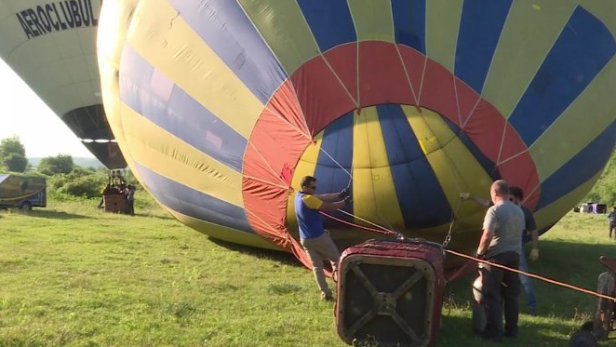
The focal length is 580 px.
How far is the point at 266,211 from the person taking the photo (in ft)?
17.7

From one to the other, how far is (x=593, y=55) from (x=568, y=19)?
484 mm

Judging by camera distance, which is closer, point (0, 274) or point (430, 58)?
point (430, 58)

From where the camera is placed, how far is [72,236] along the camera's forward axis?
9.73 metres

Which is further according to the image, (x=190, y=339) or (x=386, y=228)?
(x=386, y=228)

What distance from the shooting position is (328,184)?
5.06 m

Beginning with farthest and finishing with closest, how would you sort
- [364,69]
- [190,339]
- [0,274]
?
1. [0,274]
2. [364,69]
3. [190,339]

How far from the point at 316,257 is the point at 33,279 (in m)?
3.06

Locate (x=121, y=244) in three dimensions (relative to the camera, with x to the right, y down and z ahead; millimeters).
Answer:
(-2822, 1070, 8755)

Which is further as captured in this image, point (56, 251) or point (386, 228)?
point (56, 251)

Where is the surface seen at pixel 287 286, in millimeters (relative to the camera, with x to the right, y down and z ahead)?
(-203, 1099, 5625)

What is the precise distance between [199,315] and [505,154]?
9.44ft

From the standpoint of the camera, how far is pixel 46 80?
20.6 m

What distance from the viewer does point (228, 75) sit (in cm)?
530

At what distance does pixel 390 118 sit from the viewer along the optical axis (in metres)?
4.87

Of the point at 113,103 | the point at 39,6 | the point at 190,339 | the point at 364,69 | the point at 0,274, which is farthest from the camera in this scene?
the point at 39,6

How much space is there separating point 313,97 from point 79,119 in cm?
1824

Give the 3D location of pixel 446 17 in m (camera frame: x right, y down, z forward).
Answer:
(1.19, -1.35, 5.03)

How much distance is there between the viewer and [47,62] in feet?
66.0

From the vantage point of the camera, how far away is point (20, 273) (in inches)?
251

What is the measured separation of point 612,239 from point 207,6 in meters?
11.7

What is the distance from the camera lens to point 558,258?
8.16m

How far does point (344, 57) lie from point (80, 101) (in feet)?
58.9
